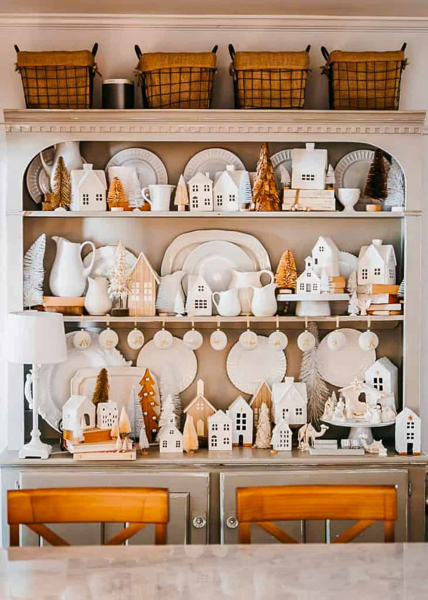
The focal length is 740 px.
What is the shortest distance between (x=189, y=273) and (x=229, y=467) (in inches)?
32.8

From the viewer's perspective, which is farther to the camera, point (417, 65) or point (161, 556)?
point (417, 65)

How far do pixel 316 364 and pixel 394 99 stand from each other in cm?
116

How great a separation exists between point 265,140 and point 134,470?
1422mm

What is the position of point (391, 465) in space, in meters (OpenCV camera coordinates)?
(0.70, 0.66, 2.94)

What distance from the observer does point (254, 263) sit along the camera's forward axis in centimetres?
321

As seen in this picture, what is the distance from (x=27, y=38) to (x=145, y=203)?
0.87 metres

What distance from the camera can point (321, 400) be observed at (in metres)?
3.25

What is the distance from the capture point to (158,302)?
3.17 metres

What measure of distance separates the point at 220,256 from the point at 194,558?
5.35 feet

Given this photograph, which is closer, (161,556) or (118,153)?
(161,556)

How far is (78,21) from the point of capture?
10.4ft

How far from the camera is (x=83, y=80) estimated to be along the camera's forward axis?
300cm

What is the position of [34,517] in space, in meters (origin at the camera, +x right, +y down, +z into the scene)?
(-0.49, 0.59, 2.02)

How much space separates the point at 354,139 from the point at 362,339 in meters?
0.85

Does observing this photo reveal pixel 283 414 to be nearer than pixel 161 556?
No

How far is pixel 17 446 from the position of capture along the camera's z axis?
3.07 meters

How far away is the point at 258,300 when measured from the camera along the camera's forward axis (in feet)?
10.1

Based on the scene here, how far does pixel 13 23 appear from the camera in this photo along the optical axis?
3.16m

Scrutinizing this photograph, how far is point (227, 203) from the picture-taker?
3113 millimetres

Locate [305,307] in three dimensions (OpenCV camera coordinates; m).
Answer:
(0.39, 0.03, 3.14)
